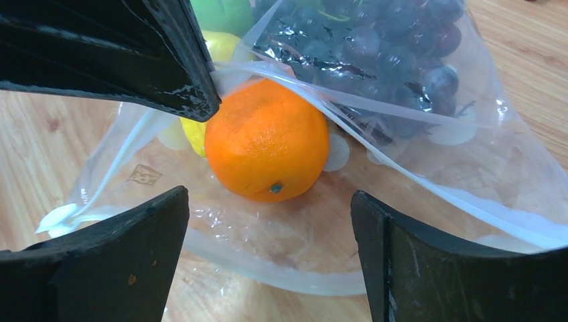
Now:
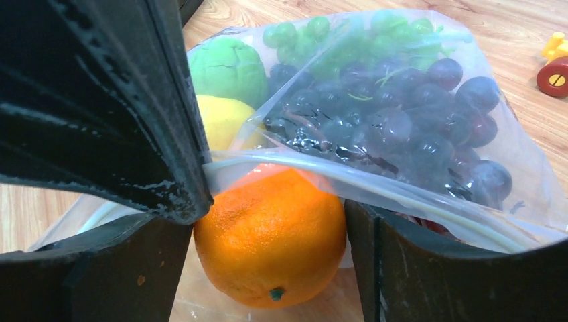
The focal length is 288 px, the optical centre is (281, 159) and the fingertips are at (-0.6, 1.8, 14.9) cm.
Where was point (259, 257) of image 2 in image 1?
[260, 160]
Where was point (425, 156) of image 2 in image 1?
[391, 66]
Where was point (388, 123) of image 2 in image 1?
[359, 41]
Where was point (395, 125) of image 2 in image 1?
[365, 42]
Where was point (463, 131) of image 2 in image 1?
[430, 41]
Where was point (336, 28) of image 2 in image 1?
out of view
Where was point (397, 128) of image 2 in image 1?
[367, 45]
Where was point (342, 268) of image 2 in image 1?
[328, 171]
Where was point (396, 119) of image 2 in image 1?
[366, 37]
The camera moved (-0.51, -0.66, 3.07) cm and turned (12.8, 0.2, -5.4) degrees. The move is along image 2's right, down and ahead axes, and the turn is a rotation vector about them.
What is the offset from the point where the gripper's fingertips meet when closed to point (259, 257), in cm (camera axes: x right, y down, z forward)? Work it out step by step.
In image 1: (260, 160)
Lens distortion: small
With the camera's turn undone = (260, 160) rotated by (-12.8, -0.2, 5.4) degrees = (255, 223)
Disparity in y = 223 - 257 = -34 px
Pixels from centre = 223 - 159 = 64 px
Depth = (focal length · move down - pixels from centre · move ahead) / disparity = (288 · (-0.66) - 64 · 3.07) / (-34) = (-190.08 - 196.48) / (-34) = -386.56 / (-34) = 11.4 cm
Right of the camera = (x - centre x) · depth / focal length = (259 - 281) · 11.4 / 288 = -0.9 cm
Down from the camera = (y - centre y) · depth / focal length = (257 - 159) · 11.4 / 288 = 3.9 cm
Offset = (right, down, depth) - fingertips = (-0.9, 3.9, 11.4) - (-0.6, 1.8, 14.9) = (-0.3, 2.1, -3.5) cm
If I closed now, would that point be between the fingertips? maybe
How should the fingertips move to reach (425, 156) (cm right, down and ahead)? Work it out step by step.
In image 1: (391, 66)
Lens distortion: small
With the camera's turn undone = (391, 66) rotated by (-12.8, -0.2, 5.4) degrees = (390, 143)
Disparity in x = 390 - 425 = -35 px
Pixels from centre = 390 - 281 = 109 px
Depth = (focal length · move right - pixels from centre · move ahead) / disparity = (288 · (-0.51) - 109 · 3.07) / (-35) = (-146.88 - 334.63) / (-35) = -481.51 / (-35) = 13.8 cm
Right of the camera = (x - centre x) · depth / focal length = (425 - 281) · 13.8 / 288 = 6.9 cm
Down from the camera = (y - centre y) · depth / focal length = (156 - 159) · 13.8 / 288 = -0.1 cm
Offset = (right, down, depth) - fingertips = (6.9, -0.1, 13.8) - (-0.6, 1.8, 14.9) = (7.5, -1.9, -1.1) cm
If I closed now, would that point be between the fingertips? no
